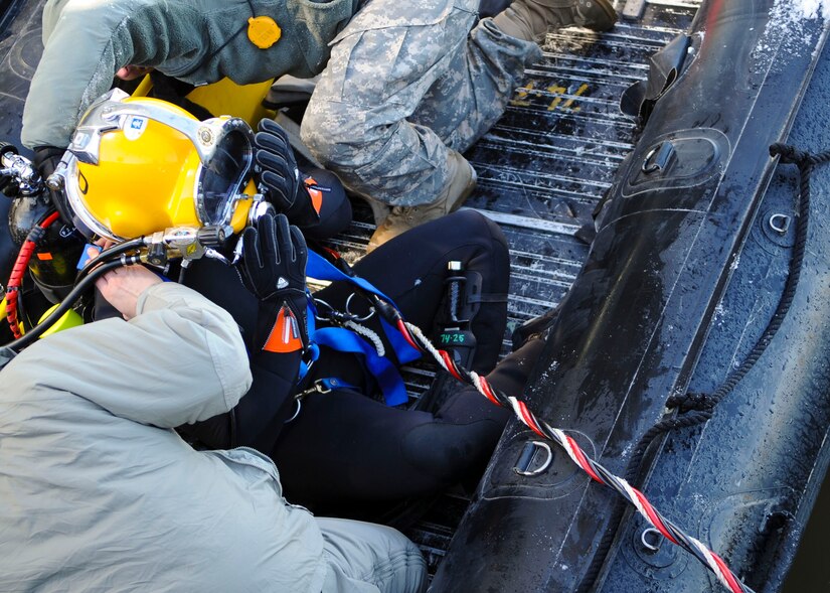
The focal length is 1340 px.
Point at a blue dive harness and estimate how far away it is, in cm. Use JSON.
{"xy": [354, 338], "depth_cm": 286.4}
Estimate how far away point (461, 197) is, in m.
3.41
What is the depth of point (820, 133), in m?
2.66
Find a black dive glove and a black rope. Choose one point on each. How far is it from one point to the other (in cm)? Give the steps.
Black dive glove: at (278, 269), depth ≈ 252.5 cm
Black rope: at (707, 403), depth ≈ 235.4 cm
Difference in the image plane ≈ 80.5 cm
Depth difference = 252.5 - 235.4 = 17.1 cm
Total distance = √(difference in the image plane² + depth difference²) = √(80.5² + 17.1²) = 82.3 cm
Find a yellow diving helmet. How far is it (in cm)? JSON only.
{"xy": [157, 169], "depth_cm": 248.2}
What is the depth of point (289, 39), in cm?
323.3
